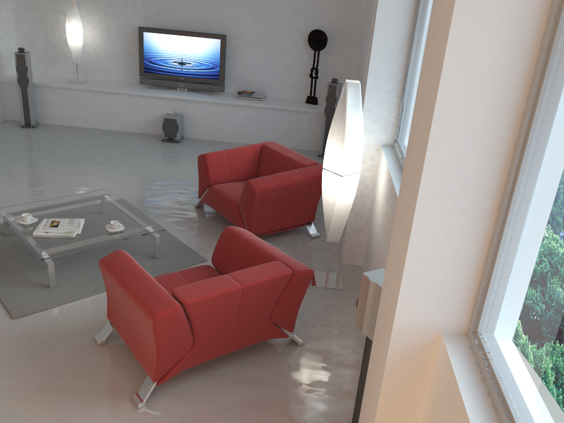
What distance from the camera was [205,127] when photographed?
28.6 feet

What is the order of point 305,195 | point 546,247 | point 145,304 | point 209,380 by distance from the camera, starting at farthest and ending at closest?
point 305,195 > point 209,380 > point 145,304 > point 546,247

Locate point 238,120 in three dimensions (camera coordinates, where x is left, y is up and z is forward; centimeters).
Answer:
(67, 141, 863)

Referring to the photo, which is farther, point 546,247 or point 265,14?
point 265,14

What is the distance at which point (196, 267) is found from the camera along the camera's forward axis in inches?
166

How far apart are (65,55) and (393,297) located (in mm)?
8343

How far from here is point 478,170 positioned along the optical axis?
198 centimetres

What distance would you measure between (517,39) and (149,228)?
3.84 metres

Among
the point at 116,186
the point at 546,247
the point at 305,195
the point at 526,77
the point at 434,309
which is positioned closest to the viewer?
the point at 546,247

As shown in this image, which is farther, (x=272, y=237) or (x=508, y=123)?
(x=272, y=237)

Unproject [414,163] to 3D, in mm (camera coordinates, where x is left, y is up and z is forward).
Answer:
(-521, 187, 2170)

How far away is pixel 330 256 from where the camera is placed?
16.0 feet

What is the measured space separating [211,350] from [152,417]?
524 mm

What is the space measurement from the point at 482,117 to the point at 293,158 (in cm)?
398

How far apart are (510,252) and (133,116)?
766 cm

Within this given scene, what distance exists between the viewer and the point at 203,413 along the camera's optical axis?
337cm

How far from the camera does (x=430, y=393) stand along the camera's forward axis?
2321 mm

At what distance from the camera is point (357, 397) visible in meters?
3.12

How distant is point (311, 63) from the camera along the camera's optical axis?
347 inches

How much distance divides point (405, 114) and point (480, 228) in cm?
261

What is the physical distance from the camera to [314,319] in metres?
4.40

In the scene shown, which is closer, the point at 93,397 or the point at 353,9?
the point at 93,397

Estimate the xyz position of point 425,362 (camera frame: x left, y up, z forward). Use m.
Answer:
(-0.61, -0.64, 2.32)
